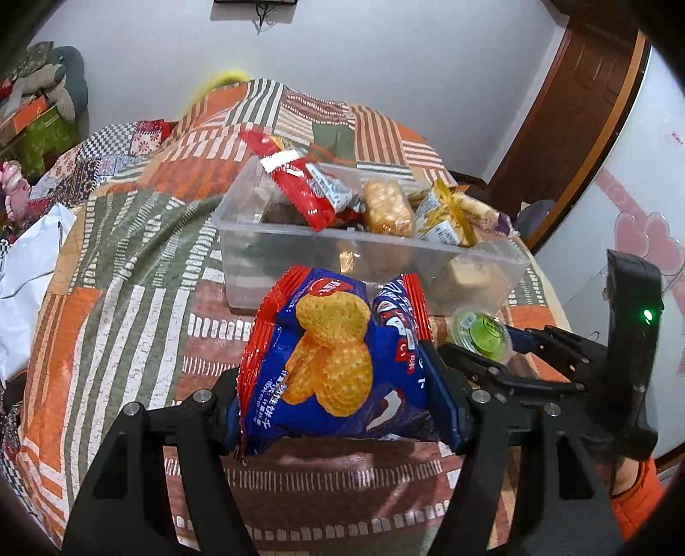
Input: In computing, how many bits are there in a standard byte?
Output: Eight bits
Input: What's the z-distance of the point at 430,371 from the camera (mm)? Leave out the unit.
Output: 90
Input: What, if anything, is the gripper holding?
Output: The gripper is holding a blue and red snack package with round, golden crackers pictured on it.
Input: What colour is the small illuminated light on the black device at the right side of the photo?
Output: Green
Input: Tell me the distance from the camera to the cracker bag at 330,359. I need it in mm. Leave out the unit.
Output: 84
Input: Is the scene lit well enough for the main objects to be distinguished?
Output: Yes, the scene is lit well enough for the main objects to be clearly distinguished.
